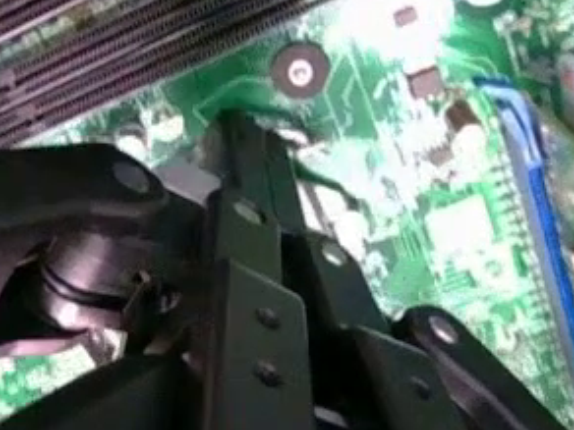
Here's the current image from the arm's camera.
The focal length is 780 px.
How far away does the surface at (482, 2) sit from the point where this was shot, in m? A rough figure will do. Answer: 0.16 m.
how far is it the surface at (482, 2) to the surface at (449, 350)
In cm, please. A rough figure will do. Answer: 7 cm.
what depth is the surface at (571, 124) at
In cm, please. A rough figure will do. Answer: 15 cm.
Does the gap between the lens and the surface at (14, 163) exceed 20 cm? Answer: No.
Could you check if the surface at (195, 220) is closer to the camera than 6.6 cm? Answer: No.
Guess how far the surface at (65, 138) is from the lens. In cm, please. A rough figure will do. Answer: 16 cm.
